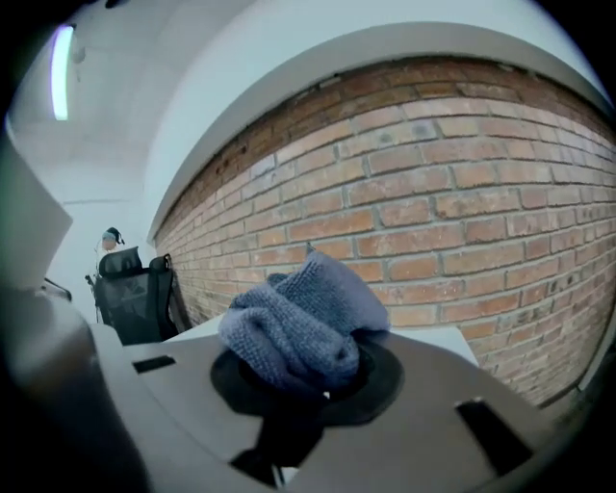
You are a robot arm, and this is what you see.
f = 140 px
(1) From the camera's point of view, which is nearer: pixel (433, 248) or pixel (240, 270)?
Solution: Pixel (433, 248).
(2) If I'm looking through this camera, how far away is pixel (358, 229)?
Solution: 324 millimetres.
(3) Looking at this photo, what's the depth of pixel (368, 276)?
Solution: 327 millimetres.
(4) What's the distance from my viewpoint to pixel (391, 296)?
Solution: 306 millimetres.
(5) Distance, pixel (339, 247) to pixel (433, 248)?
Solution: 214 millimetres.
